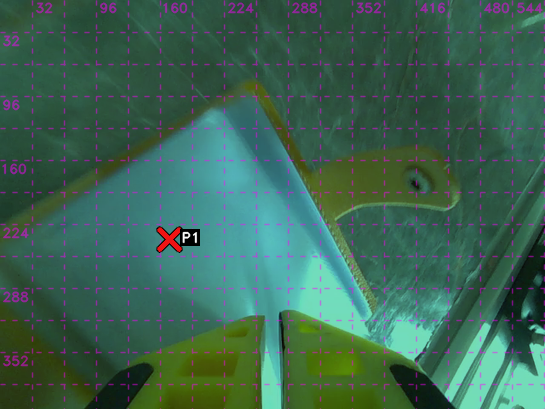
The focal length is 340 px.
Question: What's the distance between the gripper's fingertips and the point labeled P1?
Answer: Roughly 38 mm

